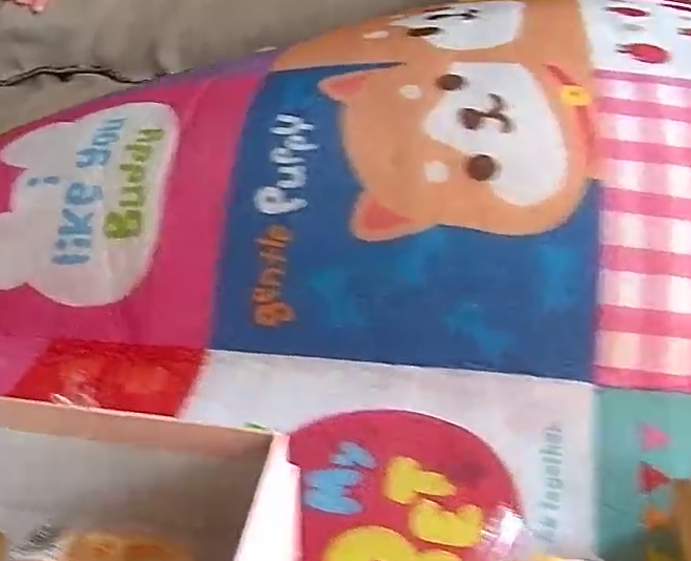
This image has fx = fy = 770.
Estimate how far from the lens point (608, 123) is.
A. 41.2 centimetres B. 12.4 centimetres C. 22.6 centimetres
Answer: A
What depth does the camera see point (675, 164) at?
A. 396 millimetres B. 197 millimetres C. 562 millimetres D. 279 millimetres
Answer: A
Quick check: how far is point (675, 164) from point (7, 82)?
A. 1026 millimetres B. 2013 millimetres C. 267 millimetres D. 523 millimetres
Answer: A
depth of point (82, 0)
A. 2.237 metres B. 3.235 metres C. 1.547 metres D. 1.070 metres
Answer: D
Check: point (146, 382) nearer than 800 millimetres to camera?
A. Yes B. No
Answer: A
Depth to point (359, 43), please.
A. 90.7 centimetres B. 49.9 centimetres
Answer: B
